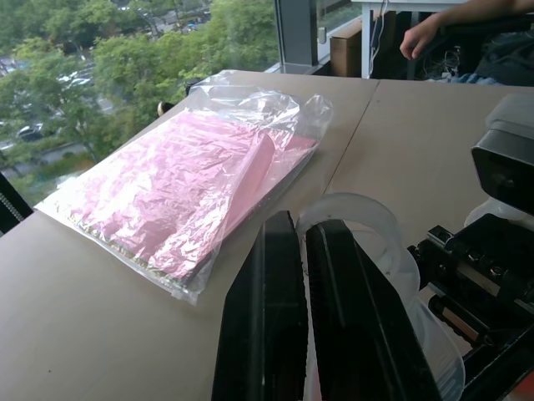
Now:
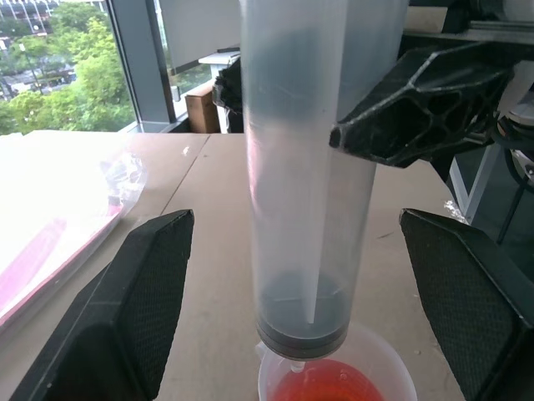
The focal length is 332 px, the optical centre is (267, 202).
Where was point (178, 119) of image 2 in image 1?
[320, 61]
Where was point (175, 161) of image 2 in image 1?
[344, 104]
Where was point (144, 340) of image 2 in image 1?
on the gripper
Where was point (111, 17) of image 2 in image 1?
out of view
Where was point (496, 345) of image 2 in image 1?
on the gripper
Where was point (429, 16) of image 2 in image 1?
out of view
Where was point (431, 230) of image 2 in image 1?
on the gripper
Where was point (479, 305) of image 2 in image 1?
on the gripper
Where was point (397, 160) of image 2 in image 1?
on the gripper
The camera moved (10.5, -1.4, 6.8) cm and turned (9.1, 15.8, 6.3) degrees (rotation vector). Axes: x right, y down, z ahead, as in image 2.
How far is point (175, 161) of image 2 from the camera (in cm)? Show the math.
Match in image 1: (344, 104)
Lens distortion: small
With the camera's turn undone = (344, 104) rotated by (-9.1, -15.8, -6.3) degrees = (242, 158)
Parallax in x = 242 − 175 = 67 px
Pixels from centre = 242 − 267 = -25 px
Depth = (focal length × move right − pixels from centre × move ahead) ÷ parallax = (332 × 10.5 − (-25) × 6.8) ÷ 67 = (3486 − (-170)) ÷ 67 = 3656 ÷ 67 = 54.6 cm
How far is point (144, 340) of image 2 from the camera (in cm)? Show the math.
Match in image 1: it moves with the camera, so can't triangulate
Estimated depth ≈ 6.5 cm
